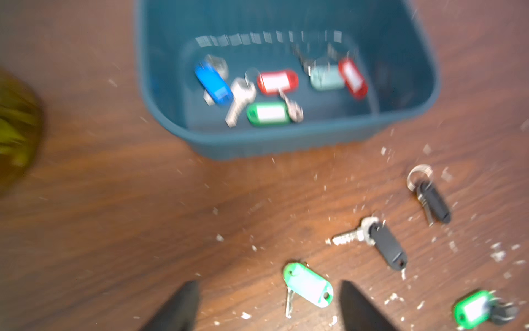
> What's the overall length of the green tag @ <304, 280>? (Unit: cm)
about 5.2 centimeters
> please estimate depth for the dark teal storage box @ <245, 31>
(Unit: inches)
about 8.7 inches
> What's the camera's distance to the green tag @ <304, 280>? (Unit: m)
about 0.167 meters
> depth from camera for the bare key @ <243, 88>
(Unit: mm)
about 211 millimeters
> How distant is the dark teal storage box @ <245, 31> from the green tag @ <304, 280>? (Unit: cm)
about 26.3 centimeters
